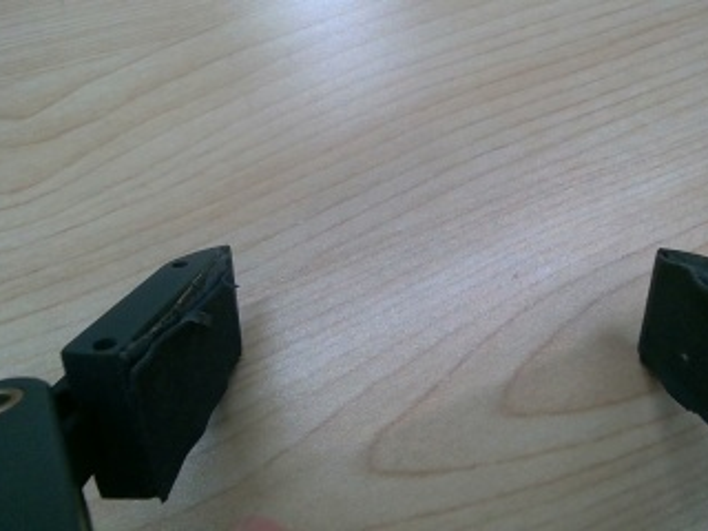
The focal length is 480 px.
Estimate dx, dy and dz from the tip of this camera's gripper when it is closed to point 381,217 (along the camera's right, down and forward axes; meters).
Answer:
(-0.012, -0.013, 0.004)

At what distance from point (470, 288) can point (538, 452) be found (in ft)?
0.117

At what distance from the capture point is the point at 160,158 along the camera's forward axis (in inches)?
4.98

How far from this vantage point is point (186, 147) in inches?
5.01

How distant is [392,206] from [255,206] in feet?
0.108

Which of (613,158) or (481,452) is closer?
(481,452)

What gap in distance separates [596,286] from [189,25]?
0.136 metres

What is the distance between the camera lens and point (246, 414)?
97mm

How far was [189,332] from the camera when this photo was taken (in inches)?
2.92

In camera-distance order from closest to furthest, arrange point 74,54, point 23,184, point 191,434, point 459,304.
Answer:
1. point 191,434
2. point 459,304
3. point 23,184
4. point 74,54

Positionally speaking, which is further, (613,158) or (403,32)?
(403,32)

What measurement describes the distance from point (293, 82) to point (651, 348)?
0.362 feet

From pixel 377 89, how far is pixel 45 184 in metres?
0.088

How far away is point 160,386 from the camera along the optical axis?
0.067 meters

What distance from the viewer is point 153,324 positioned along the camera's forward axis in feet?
0.225

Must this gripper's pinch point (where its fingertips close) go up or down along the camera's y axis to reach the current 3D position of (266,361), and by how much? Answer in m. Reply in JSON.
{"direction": "down", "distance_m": 0.018}

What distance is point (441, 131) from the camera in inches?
4.88

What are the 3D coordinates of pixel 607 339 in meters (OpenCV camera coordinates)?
(0.053, 0.016, 0.097)

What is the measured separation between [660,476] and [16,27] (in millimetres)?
205

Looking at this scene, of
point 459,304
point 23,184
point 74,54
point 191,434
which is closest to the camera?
point 191,434

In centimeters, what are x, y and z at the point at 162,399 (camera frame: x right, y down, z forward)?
(-2.6, 1.8, 6.8)

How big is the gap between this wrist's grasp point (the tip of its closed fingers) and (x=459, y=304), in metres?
0.011

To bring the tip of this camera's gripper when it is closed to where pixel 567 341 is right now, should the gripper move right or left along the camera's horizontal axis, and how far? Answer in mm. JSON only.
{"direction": "right", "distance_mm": 26}

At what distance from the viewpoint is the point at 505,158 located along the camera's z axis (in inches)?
4.68

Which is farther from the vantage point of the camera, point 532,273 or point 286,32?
point 286,32

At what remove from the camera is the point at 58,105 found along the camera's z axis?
137 mm

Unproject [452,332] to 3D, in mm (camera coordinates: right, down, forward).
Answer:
(21, 14, 100)
